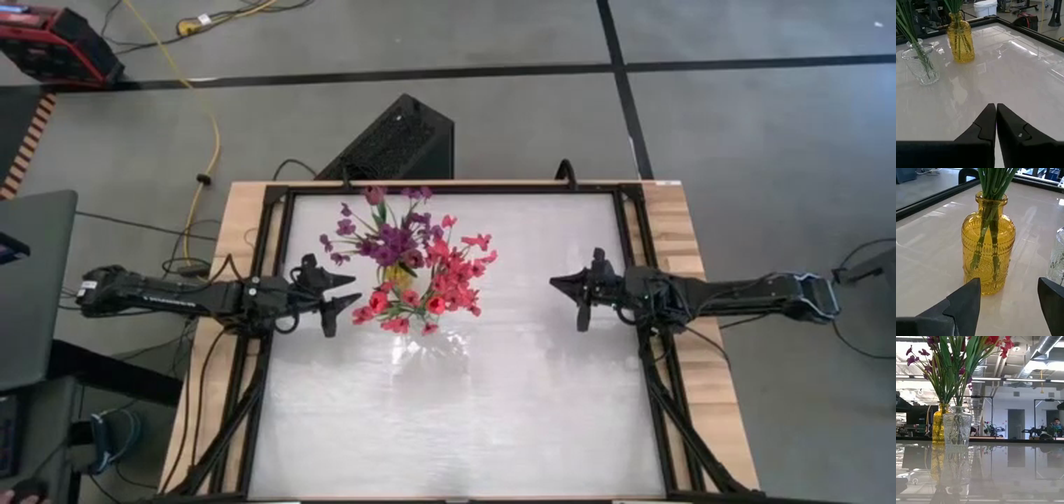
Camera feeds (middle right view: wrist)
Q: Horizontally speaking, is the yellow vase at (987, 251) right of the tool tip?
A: no
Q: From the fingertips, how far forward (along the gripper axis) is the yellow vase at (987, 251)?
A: 0.07m
